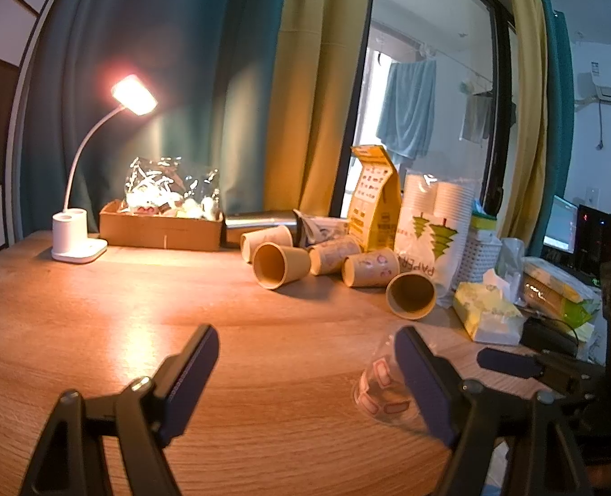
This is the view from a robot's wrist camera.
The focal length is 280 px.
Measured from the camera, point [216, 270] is 17.9 in away.
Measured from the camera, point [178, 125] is 21.0 in away.
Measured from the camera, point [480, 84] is 62.8 in away.
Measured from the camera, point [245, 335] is 11.6 in away.
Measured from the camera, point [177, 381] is 3.0 in away.
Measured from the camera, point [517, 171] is 35.6 in away.
